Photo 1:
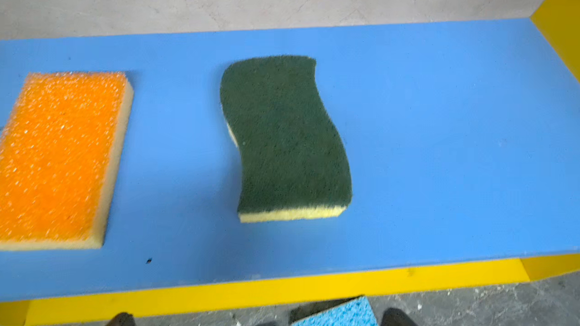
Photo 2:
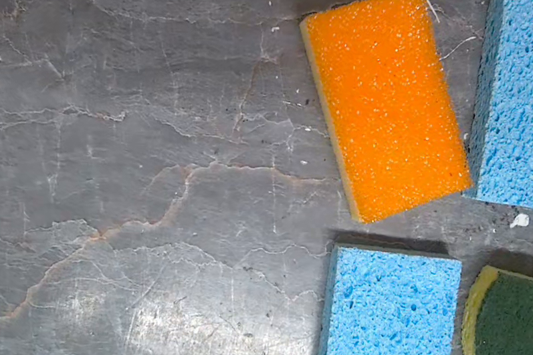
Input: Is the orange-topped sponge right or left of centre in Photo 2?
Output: right
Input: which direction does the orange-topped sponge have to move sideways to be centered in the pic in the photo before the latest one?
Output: right
